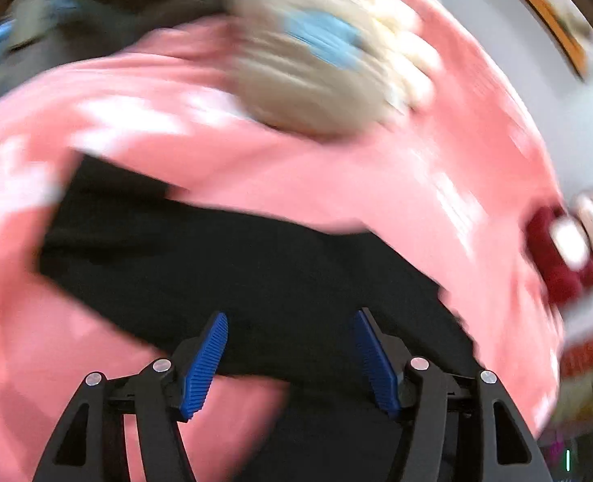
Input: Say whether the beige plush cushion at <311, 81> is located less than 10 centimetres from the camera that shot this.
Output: no
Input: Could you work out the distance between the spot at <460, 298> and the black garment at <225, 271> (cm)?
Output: about 41.5 centimetres
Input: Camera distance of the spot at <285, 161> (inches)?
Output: about 11.6 inches
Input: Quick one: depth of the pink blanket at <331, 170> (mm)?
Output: about 317 millimetres
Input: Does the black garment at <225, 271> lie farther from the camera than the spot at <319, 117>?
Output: no
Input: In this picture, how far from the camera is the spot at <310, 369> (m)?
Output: about 0.152 metres
